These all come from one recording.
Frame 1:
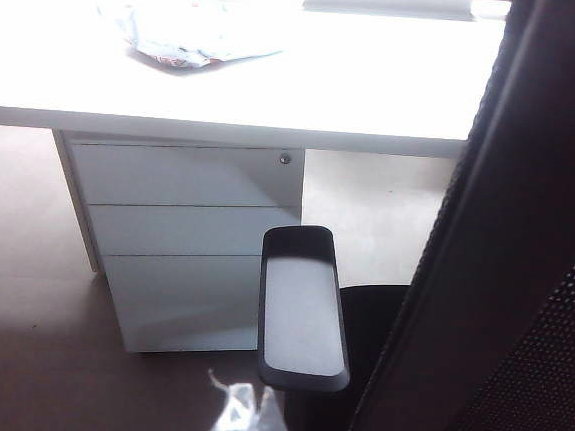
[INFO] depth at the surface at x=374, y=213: 164 cm
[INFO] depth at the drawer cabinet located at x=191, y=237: 98 cm
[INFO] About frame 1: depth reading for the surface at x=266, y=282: 50 cm
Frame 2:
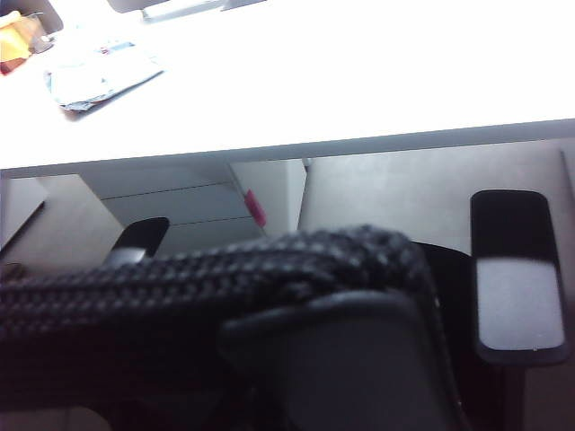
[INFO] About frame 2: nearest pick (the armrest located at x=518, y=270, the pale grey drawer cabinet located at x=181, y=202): the armrest
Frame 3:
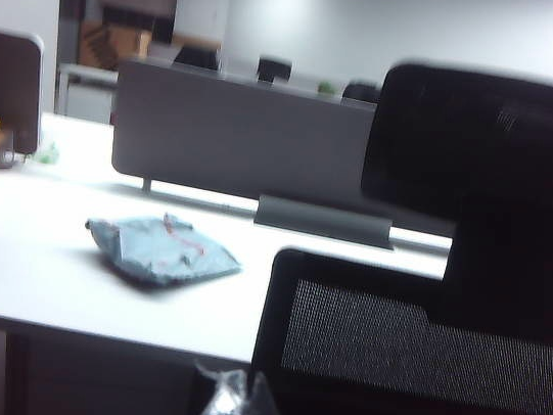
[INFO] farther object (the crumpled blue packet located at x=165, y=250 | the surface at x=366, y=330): the crumpled blue packet located at x=165, y=250
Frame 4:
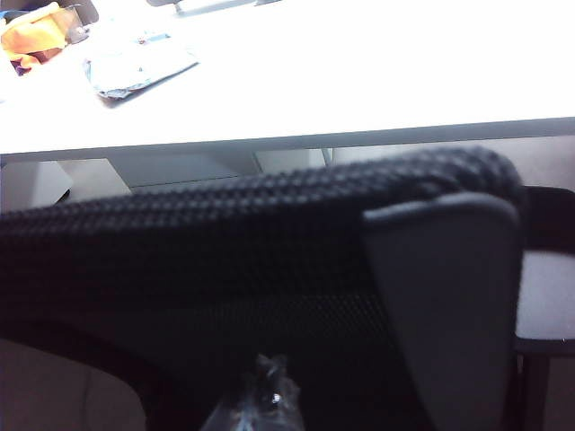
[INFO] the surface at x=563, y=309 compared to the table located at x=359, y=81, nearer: the surface at x=563, y=309
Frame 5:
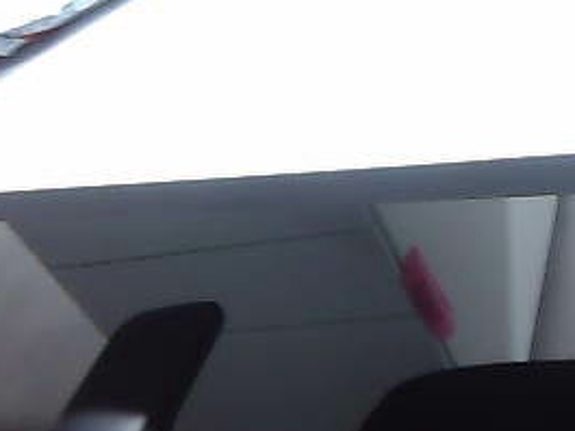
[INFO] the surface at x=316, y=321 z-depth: 111 cm
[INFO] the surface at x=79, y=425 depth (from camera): 67 cm
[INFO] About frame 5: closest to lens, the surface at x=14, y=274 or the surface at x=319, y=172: the surface at x=319, y=172
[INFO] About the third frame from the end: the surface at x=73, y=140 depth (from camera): 178 cm
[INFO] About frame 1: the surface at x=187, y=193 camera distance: 91 cm
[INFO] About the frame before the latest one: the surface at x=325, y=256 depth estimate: 9 cm
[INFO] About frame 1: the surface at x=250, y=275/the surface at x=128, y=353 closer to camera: the surface at x=250, y=275
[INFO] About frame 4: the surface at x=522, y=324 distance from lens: 42 cm
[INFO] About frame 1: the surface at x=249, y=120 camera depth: 54 cm
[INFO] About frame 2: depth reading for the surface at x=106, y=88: 82 cm
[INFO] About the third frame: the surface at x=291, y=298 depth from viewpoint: 51 cm
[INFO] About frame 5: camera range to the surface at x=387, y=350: 110 cm
